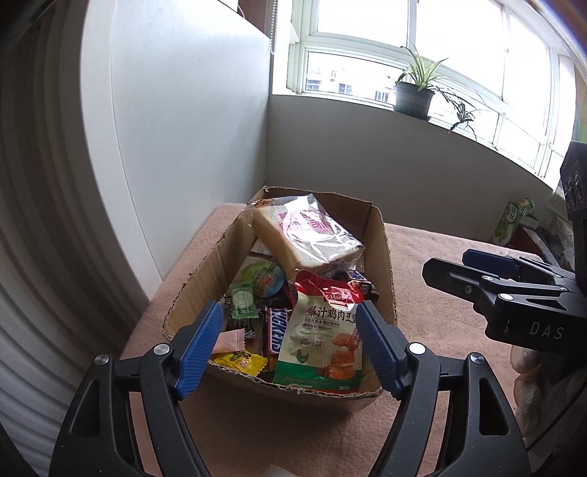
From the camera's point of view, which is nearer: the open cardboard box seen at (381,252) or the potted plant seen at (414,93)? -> open cardboard box
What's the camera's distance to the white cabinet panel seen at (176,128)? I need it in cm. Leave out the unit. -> 22.9
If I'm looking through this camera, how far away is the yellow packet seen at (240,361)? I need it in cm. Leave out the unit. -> 16.1
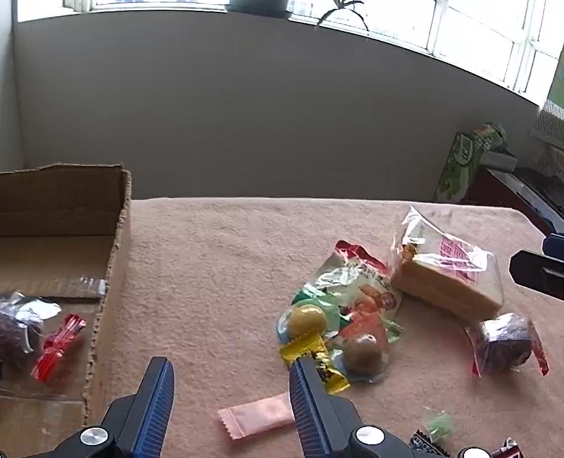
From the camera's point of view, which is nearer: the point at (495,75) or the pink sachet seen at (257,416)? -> pink sachet seen at (257,416)
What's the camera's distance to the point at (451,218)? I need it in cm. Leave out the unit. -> 43.9
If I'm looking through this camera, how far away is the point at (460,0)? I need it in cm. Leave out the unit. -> 144.5
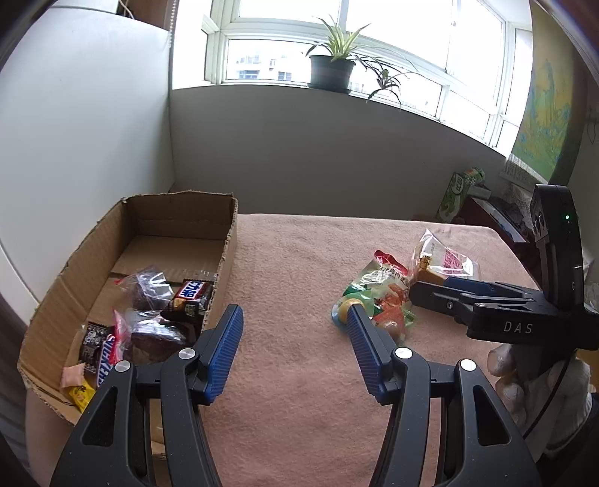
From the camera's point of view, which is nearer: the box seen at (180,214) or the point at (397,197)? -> box seen at (180,214)
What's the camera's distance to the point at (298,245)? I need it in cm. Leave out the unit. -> 29.3
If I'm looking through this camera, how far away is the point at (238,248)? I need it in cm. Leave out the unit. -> 27.6
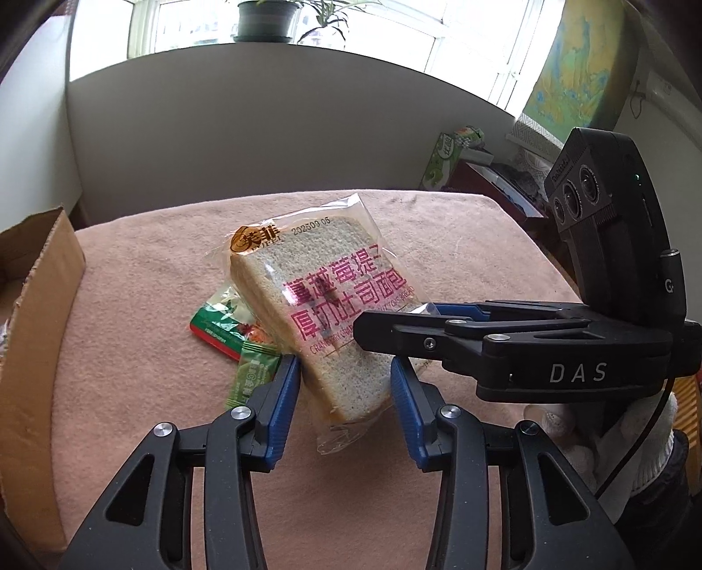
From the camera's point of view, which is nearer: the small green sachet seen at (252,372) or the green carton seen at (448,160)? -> small green sachet
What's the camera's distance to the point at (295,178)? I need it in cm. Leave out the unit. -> 71.6
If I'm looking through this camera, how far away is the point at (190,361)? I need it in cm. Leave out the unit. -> 14.5
